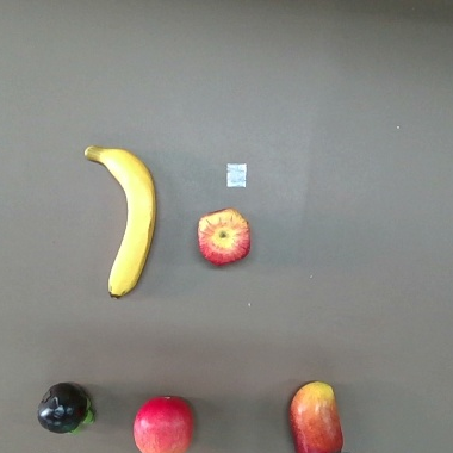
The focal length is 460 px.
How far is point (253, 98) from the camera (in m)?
0.583
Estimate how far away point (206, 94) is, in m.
0.581
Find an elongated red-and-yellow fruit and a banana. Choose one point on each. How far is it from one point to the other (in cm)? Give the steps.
Elongated red-and-yellow fruit: at (315, 422), depth ≈ 58.6 cm
Banana: at (124, 166), depth ≈ 56.2 cm
Offset in the image plane ≈ 39.7 cm
Depth offset = 58.6 - 56.2 = 2.4 cm
Total distance = sqrt(offset in the image plane^2 + depth offset^2) = sqrt(39.7^2 + 2.4^2) = 39.8 cm
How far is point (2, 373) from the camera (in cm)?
61.9
